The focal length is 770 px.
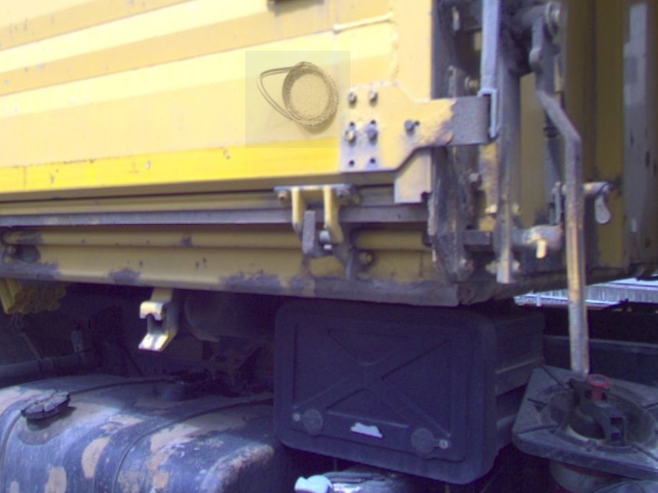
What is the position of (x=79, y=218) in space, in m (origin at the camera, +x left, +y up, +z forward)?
(0.50, 0.06, 1.49)

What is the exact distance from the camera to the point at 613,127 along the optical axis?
4.22ft

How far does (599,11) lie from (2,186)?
53.9 inches

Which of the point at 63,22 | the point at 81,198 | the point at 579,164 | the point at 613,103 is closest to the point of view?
the point at 613,103

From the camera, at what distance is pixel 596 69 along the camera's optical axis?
131 cm

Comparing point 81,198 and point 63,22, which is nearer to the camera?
point 81,198

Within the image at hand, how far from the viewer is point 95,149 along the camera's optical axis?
1813 mm

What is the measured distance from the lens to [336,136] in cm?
161

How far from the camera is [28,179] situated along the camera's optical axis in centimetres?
154

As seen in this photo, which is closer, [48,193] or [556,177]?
[556,177]

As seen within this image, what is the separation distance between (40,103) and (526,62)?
1.20 m

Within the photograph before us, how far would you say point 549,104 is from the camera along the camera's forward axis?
136 centimetres

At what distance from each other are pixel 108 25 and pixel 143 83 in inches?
6.9

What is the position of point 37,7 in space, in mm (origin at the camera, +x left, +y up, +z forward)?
(601, 483, 1504)

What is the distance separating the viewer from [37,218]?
1507mm

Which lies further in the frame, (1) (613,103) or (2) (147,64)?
(2) (147,64)

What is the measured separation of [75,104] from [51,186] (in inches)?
13.2

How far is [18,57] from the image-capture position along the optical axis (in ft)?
5.86

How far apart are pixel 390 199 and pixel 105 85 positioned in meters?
0.89

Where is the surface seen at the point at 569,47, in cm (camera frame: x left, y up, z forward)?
(-35, 29, 120)

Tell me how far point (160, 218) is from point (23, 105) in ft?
2.00

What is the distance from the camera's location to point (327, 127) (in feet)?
5.31

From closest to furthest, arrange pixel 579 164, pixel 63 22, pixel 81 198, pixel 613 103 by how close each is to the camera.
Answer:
pixel 613 103
pixel 579 164
pixel 81 198
pixel 63 22
